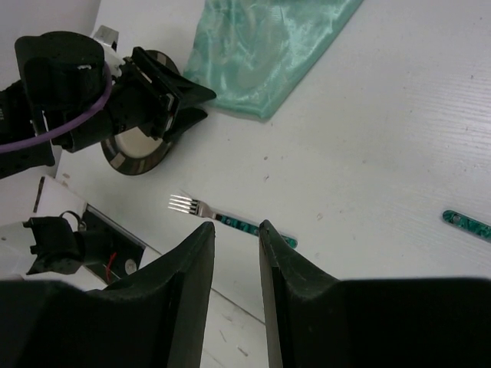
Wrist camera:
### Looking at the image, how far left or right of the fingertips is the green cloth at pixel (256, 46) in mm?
I'd say 21 millimeters to the right.

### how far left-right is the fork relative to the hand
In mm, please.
Roughly 92 millimeters to the left for the fork.

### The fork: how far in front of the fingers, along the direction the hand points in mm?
The fork is 208 millimeters ahead.

